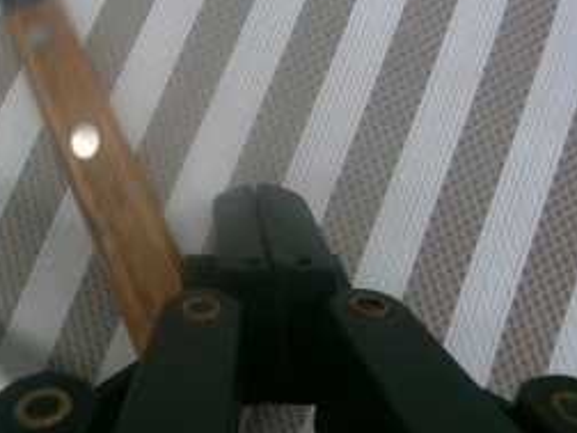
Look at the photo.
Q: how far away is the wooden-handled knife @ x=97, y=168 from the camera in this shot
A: Maybe 0.085 meters.
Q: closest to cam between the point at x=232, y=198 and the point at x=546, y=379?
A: The point at x=546, y=379.
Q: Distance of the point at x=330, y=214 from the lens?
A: 0.115 meters.
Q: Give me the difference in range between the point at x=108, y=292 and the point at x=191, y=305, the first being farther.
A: The gap is 0.034 meters.
